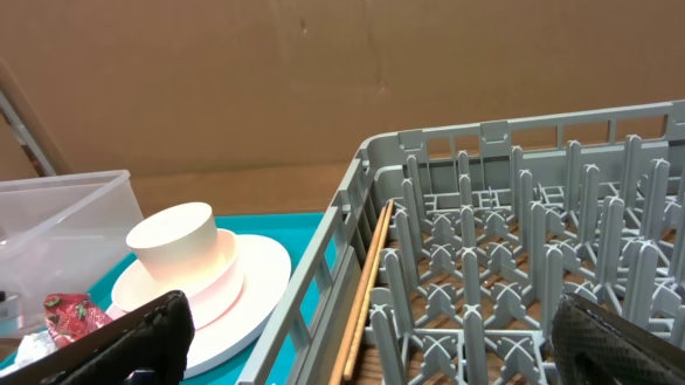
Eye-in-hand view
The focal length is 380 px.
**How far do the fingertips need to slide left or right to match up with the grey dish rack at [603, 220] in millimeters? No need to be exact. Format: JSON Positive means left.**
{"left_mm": -175}

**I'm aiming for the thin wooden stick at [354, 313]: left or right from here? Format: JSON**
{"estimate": "left"}

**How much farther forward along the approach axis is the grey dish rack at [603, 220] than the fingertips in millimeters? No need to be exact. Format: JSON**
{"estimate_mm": 174}

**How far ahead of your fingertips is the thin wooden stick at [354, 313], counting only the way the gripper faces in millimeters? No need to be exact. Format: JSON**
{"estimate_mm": 163}

